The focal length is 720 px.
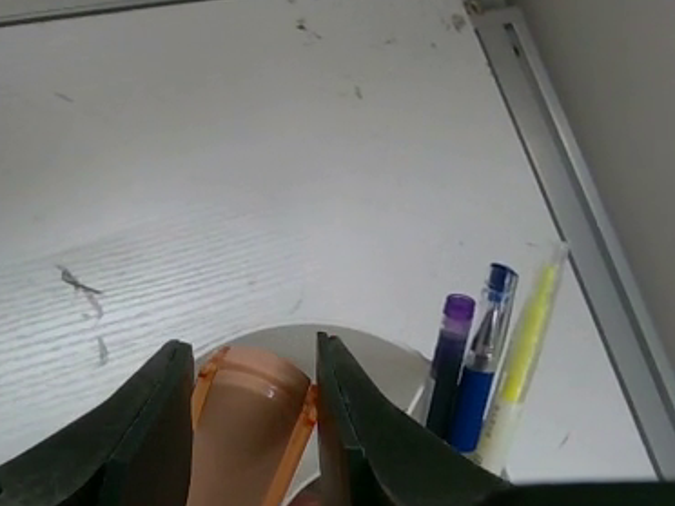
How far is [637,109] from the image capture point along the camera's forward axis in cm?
43.7

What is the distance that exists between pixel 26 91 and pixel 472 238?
9.14 inches

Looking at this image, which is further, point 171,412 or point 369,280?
point 369,280

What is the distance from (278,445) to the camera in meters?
0.152

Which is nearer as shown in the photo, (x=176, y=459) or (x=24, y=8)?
(x=176, y=459)

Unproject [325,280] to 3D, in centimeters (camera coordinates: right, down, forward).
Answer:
(-0.6, 1.3, 34.2)

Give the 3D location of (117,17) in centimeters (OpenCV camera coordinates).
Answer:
(-10.3, -11.0, 32.8)

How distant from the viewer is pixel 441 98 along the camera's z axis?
15.91 inches

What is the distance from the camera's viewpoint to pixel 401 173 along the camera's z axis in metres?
0.379

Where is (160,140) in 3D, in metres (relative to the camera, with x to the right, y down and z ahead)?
(-0.081, -0.051, 0.322)

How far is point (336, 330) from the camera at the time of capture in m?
0.233

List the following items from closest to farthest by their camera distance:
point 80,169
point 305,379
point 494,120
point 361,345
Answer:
1. point 305,379
2. point 361,345
3. point 80,169
4. point 494,120

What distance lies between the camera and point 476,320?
247 millimetres

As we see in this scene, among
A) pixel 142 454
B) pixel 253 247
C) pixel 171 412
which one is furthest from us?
pixel 253 247

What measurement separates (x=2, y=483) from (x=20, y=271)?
22.7 cm

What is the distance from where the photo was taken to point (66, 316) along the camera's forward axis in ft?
0.932

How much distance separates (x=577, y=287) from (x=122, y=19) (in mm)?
282

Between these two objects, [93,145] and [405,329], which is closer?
[93,145]

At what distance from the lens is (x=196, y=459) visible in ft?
0.497

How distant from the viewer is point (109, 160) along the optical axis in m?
0.309

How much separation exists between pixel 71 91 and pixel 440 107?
0.646ft

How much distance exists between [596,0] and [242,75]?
22.9cm

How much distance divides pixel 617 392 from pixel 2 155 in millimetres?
339
